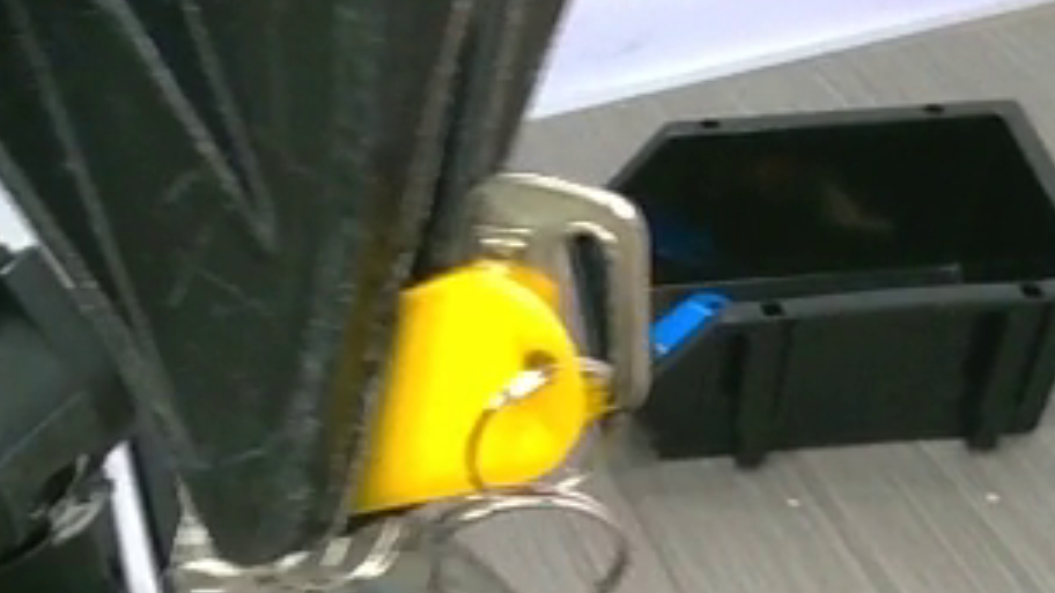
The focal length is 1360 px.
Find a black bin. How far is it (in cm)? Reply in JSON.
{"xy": [917, 299], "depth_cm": 45.8}
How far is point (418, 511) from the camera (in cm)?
14.7
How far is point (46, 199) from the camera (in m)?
0.141
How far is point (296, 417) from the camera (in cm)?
13.8
